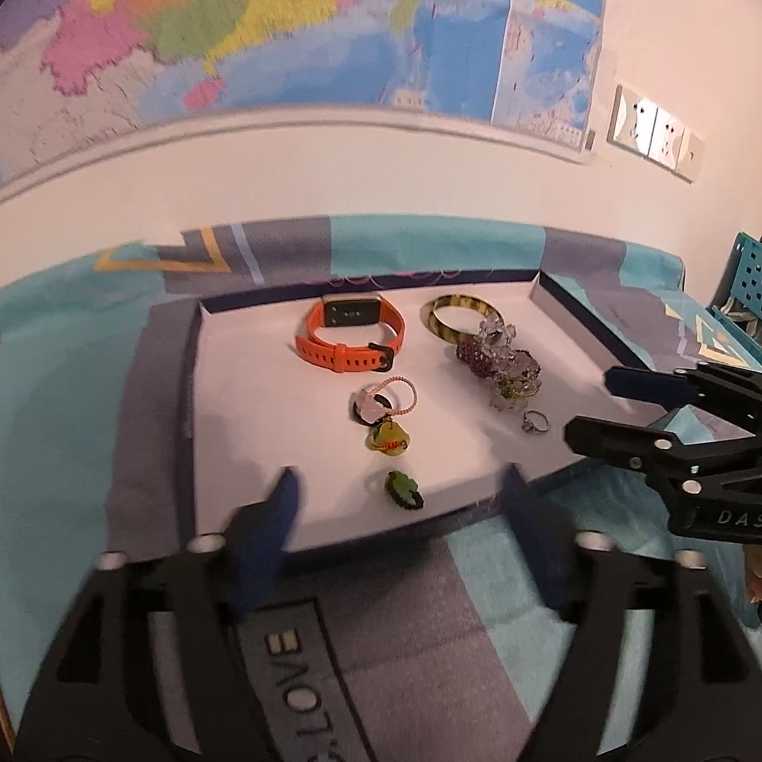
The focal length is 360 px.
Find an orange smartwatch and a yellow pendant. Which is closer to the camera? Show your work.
Orange smartwatch: pixel (342, 310), depth ≈ 25.0 cm
Yellow pendant: pixel (387, 438), depth ≈ 18.2 cm
Comparison: 18.2 < 25.0
Closer to the camera: yellow pendant
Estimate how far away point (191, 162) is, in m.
0.24
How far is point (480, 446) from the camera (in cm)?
19.6
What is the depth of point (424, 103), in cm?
27.0
